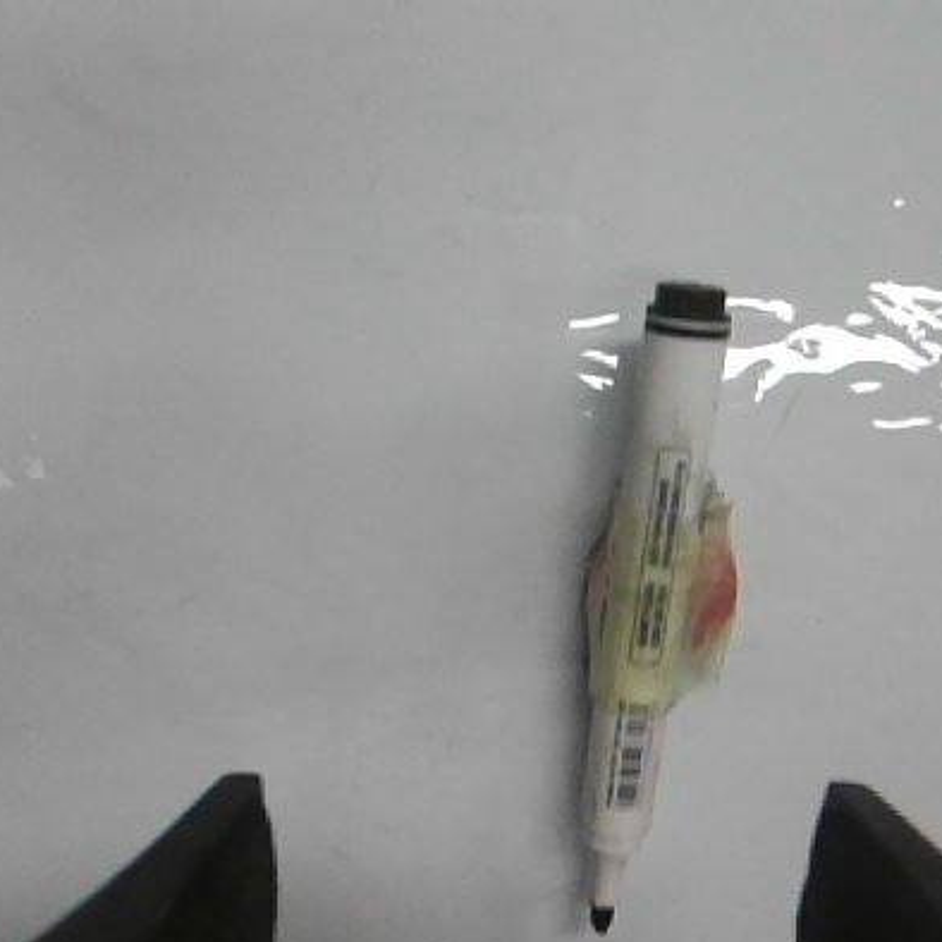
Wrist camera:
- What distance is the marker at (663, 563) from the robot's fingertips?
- Roughly 10.7 centimeters.
